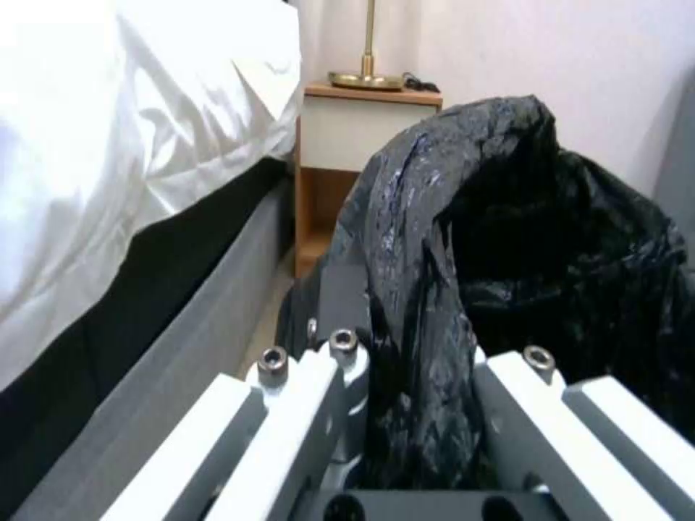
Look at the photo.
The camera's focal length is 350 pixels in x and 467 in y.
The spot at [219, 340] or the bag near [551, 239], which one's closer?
the bag near [551, 239]
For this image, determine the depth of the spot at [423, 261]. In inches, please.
4.4 inches
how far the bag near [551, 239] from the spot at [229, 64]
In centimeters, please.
54.5 centimeters
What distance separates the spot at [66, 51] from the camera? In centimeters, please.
27.5 centimeters
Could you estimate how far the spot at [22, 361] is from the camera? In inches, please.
10.4 inches
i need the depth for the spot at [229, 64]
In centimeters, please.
58.3 centimeters
